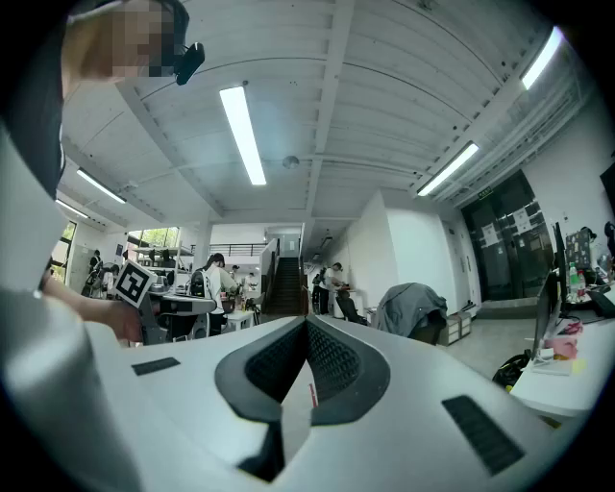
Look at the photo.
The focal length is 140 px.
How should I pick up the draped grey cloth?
Pinch a loose fold near the top and lift slowly so it doesn't snag on whatever is under it.
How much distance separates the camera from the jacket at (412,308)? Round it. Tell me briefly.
Roughly 0.8 m from the viewpoint.
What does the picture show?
A fisheye view past a gripper's dark jaws shows a bright workshop-like office with desks, a few people, a staircase and long ceiling lights.
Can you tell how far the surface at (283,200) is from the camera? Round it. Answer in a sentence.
The surface at (283,200) sits about 3.0 m away.
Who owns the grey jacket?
I can't tell from the photo who owns it.
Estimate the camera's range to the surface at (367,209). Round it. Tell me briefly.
Depth: 3.1 m.
